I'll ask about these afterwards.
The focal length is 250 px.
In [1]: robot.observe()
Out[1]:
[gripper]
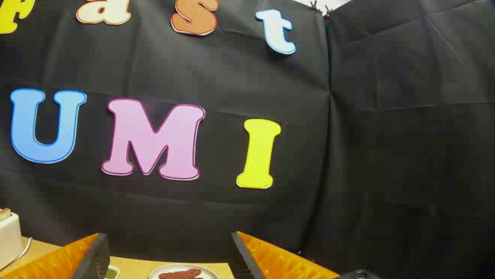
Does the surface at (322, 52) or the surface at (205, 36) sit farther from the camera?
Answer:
the surface at (322, 52)
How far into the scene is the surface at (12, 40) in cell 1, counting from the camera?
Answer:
58.5 centimeters
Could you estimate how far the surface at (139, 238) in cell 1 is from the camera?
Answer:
76.7 centimeters
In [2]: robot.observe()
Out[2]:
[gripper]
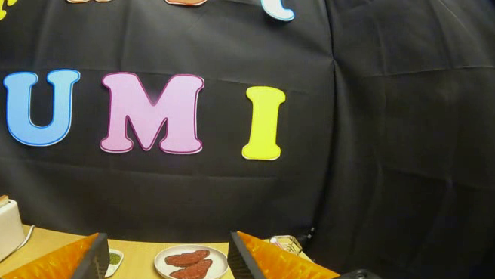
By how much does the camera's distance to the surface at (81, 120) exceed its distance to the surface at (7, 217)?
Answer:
29.8 centimeters
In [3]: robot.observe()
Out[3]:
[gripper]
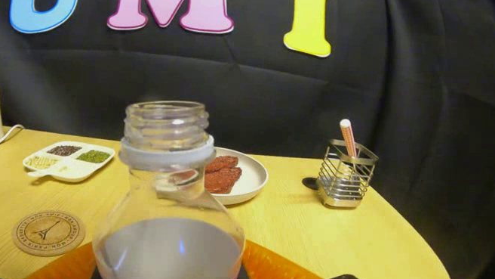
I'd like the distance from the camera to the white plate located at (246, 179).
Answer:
42.2 centimeters
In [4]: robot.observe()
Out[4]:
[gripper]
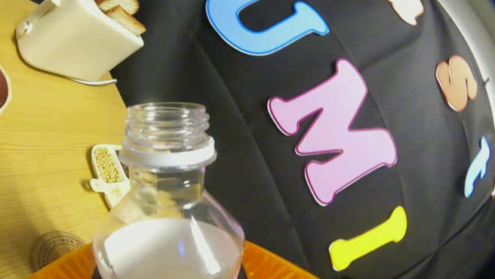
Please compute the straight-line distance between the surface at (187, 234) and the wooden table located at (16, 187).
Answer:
24.9 centimeters
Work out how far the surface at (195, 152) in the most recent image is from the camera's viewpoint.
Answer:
8.3 centimeters
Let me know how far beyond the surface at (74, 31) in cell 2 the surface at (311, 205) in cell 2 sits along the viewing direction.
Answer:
37.9 centimeters
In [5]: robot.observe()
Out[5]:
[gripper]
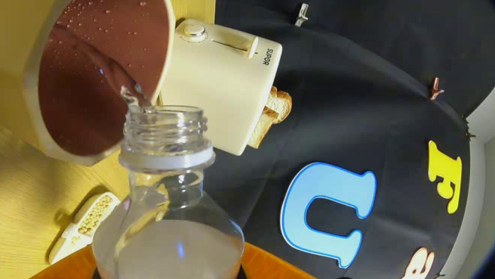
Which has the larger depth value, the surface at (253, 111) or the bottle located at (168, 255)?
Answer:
the surface at (253, 111)
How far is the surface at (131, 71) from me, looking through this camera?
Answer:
10.7 centimeters
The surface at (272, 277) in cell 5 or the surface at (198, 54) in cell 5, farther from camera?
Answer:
the surface at (198, 54) in cell 5
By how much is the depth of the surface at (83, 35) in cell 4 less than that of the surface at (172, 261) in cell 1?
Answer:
52.2 centimeters
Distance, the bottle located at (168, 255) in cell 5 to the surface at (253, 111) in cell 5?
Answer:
25.8 centimeters
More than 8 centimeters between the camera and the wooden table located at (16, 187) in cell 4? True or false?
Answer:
true
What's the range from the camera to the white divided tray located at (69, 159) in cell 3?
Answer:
34.6 centimeters
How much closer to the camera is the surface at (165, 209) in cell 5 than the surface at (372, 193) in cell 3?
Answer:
36.9 centimeters
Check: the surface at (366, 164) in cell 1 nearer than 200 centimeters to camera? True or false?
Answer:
true
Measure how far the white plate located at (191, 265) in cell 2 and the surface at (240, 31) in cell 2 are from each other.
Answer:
93.1 centimeters
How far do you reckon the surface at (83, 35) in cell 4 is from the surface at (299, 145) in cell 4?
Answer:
56.3 centimeters
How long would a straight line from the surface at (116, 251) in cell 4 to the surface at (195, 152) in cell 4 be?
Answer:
5.4 centimeters
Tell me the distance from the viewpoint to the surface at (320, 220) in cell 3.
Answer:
34.4 centimeters
